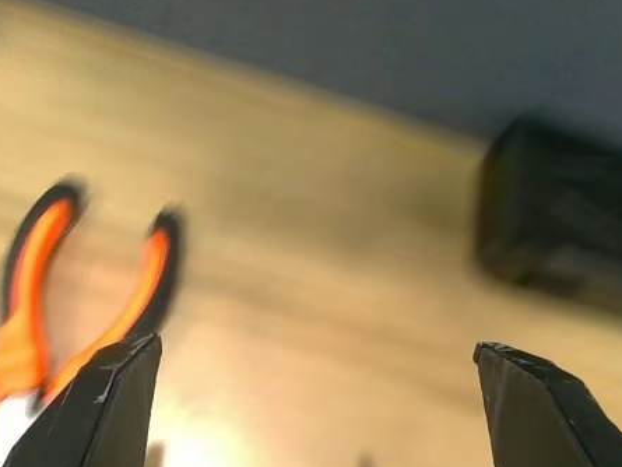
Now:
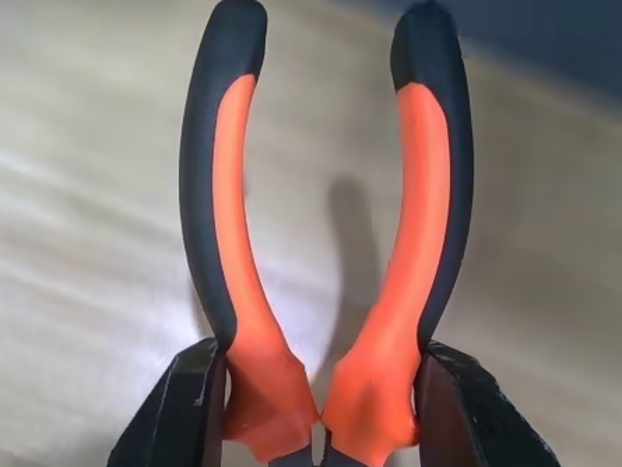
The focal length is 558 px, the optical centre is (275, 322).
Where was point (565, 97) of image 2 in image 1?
[285, 110]
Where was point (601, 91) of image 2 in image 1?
[308, 105]
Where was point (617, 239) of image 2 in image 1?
[327, 196]
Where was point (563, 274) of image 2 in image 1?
[289, 220]
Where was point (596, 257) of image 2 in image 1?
[313, 208]
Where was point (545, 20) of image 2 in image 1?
[254, 56]
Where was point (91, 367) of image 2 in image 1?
out of view
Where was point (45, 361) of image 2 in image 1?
out of view
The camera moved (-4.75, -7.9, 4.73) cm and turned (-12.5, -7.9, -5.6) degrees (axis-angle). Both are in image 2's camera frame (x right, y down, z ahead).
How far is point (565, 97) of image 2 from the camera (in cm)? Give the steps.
In image 1: (285, 110)
Lens distortion: small
With the camera's turn undone = (285, 110) rotated by (12.5, 7.9, 5.6) degrees = (399, -43)
Shift in x = 399 - 565 = -166 px
Pixels from centre = 399 - 275 = 124 px
Depth = (focal length · move right - pixels from centre · move ahead) / shift = (558 · (-4.75) - 124 · 4.73) / (-166) = (-2650.5 - 586.52) / (-166) = -3237.02 / (-166) = 19.5 cm
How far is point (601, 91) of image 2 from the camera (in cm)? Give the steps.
In image 1: (308, 105)
Lens distortion: small
With the camera's turn undone = (308, 105) rotated by (12.5, 7.9, 5.6) degrees = (426, -49)
Shift in x = 426 - 601 = -175 px
Pixels from centre = 426 - 275 = 151 px
Depth = (focal length · move right - pixels from centre · move ahead) / shift = (558 · (-4.75) - 151 · 4.73) / (-175) = (-2650.5 - 714.23) / (-175) = -3364.73 / (-175) = 19.2 cm
